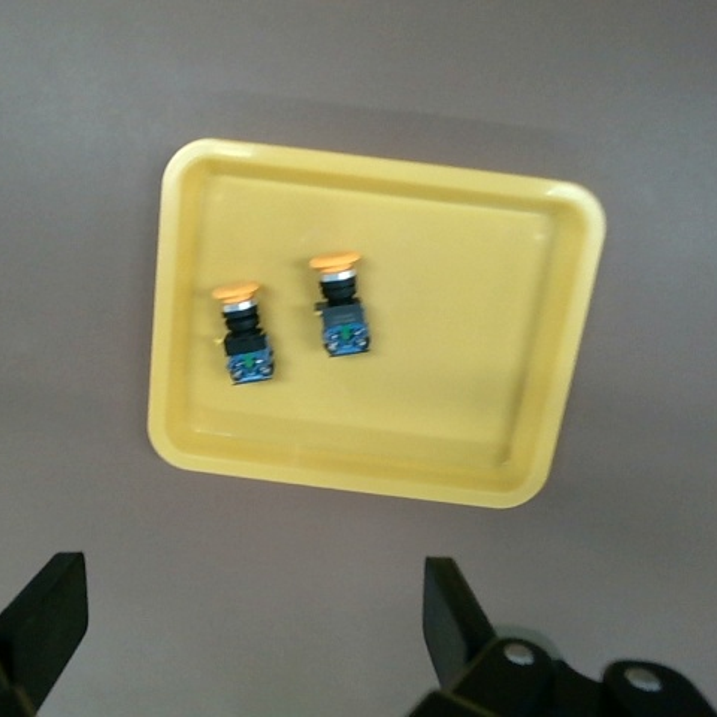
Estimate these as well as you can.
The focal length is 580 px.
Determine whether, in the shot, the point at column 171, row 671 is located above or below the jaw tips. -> below
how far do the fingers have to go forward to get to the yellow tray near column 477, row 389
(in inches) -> 12.8 inches
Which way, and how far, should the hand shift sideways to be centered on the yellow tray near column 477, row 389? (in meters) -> 0.164 meters right
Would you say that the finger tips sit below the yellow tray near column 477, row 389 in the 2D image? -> yes
